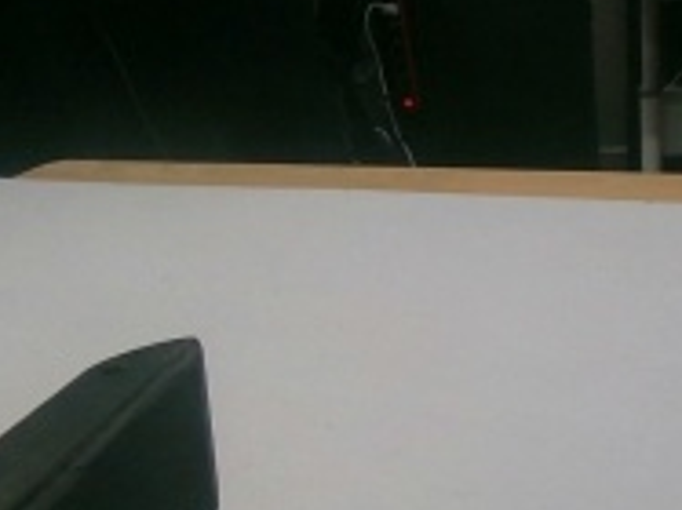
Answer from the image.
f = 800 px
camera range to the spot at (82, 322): 430 mm
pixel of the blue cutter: Not in the image
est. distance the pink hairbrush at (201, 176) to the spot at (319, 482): Can't see any pink hairbrush
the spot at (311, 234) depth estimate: 485 mm
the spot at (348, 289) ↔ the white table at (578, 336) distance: 127 mm
